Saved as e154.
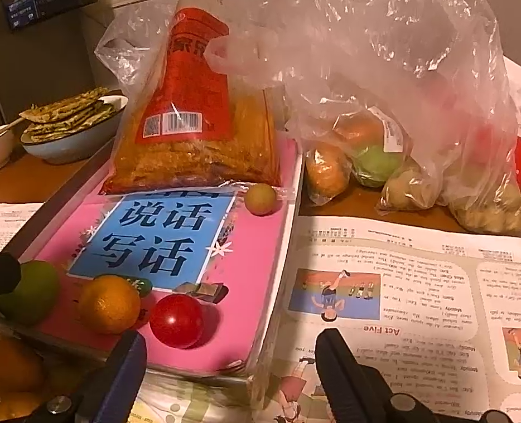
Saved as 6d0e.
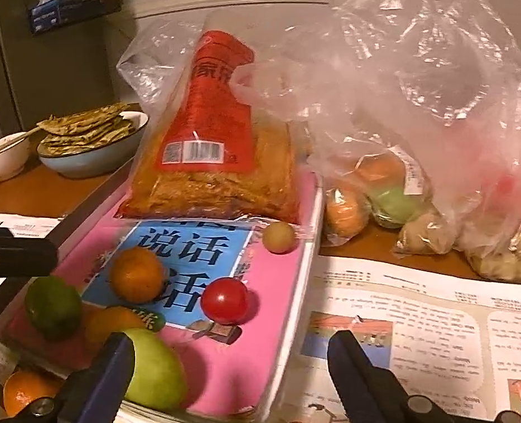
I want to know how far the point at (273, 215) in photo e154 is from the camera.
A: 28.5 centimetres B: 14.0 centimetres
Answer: A
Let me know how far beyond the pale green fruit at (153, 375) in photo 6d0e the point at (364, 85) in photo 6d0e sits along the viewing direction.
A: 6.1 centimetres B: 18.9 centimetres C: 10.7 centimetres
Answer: C
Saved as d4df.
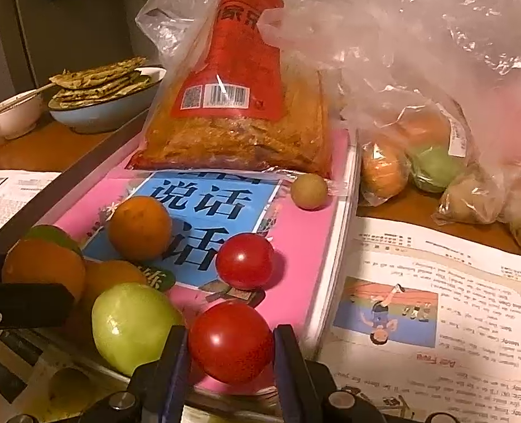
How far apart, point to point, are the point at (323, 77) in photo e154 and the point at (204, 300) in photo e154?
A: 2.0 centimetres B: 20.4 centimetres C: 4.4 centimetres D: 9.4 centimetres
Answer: B
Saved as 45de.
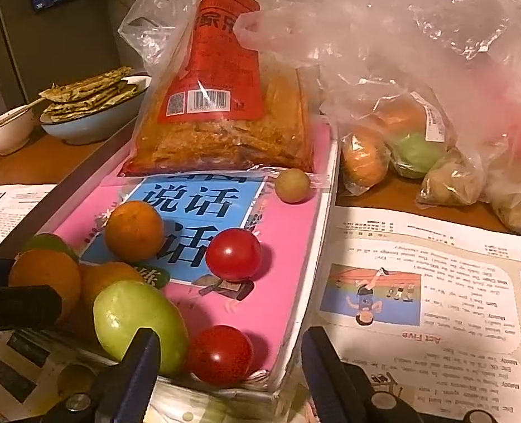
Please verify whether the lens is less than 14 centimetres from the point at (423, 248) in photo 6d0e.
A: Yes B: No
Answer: B
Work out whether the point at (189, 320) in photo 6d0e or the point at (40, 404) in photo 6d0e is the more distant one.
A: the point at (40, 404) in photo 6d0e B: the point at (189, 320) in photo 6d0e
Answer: B
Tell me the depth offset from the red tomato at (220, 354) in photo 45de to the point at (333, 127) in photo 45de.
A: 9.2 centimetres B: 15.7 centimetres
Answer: B
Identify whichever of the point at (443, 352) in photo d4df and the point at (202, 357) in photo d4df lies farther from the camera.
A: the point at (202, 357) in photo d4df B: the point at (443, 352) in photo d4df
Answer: B
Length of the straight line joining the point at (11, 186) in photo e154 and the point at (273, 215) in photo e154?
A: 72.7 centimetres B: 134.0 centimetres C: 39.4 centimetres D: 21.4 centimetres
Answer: C
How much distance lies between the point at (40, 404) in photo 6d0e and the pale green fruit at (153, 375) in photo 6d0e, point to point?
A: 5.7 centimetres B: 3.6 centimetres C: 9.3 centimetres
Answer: C
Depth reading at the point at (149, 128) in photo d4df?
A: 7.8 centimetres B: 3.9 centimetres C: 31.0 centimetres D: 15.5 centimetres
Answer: C
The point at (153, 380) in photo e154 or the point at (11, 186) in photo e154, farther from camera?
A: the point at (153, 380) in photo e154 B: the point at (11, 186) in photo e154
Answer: B
